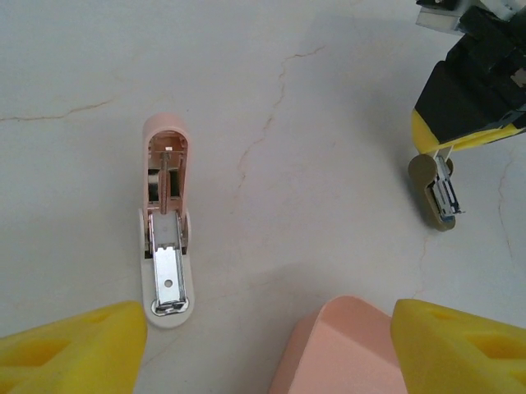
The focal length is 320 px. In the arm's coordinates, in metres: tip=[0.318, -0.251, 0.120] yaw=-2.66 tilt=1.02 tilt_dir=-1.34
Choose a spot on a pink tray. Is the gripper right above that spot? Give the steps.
Pink tray: pixel (345, 349)
Going straight down, the gripper lands at: (200, 347)
Error right in the image ≈ 0.089 m
Error up in the image ≈ 0.001 m
Image right, in the arm's axes = (cos(yaw), sin(yaw)) = (cos(-2.66), sin(-2.66)) = (-0.886, -0.463)
Image up, in the arm's axes = (-sin(yaw), cos(yaw)) = (0.463, -0.886)
Move = error right × image right + error up × image up = 0.089 × (-0.886, -0.463) + 0.001 × (0.463, -0.886) = (-0.078, -0.042) m
Target = tip + move = (0.318, -0.251) + (-0.078, -0.042) = (0.240, -0.293) m
Length of the move = √((-0.078)² + (-0.042)²) = 0.089 m
Lined up (within 0.02 m)? 0.089 ≥ 0.02, so no
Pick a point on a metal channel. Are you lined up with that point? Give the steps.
Metal channel: pixel (437, 195)
Going straight down, the gripper lands at: (200, 347)
Error right in the image ≈ 0.180 m
Error up in the image ≈ 0.115 m
Image right, in the arm's axes = (cos(yaw), sin(yaw)) = (cos(-2.66), sin(-2.66)) = (-0.886, -0.463)
Image up, in the arm's axes = (-sin(yaw), cos(yaw)) = (0.463, -0.886)
Move = error right × image right + error up × image up = 0.180 × (-0.886, -0.463) + 0.115 × (0.463, -0.886) = (-0.106, -0.185) m
Target = tip + move = (0.318, -0.251) + (-0.106, -0.185) = (0.212, -0.436) m
Length of the move = √((-0.106)² + (-0.185)²) = 0.213 m
Lined up (within 0.02 m)? 0.213 ≥ 0.02, so no
